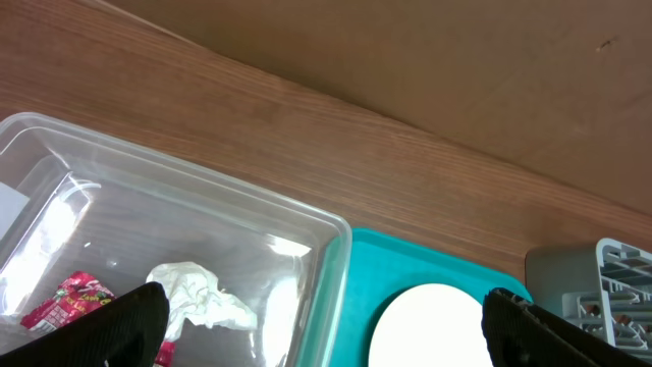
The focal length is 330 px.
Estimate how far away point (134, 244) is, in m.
0.355
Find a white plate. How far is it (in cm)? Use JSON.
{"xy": [429, 327], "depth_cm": 41.2}
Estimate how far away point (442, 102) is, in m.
0.468
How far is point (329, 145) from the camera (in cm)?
47.7
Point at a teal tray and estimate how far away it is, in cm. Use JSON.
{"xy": [394, 265], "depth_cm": 43.1}
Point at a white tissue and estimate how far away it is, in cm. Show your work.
Position in the image: (200, 304)
Edge pixels: (196, 264), (205, 327)
Size in the image = √((205 - 196)² + (327 - 264)²) = 64 px
Actual size ≈ 6.0 cm
Distance from the camera = focal length · actual size / size in the image = 330 · 6.0 / 64 = 30.9 cm
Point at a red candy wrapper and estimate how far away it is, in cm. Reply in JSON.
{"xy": [83, 295], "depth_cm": 30.4}
